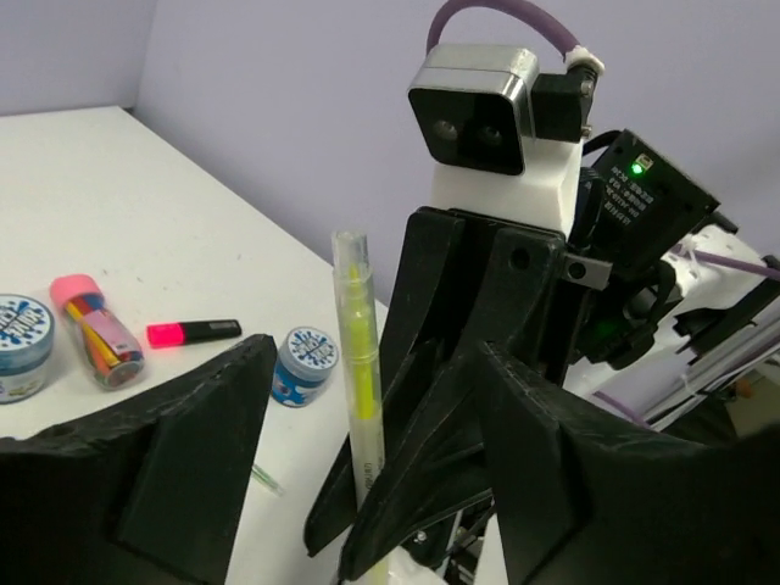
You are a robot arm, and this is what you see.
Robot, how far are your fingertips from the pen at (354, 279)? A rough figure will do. 4 centimetres in a straight line.
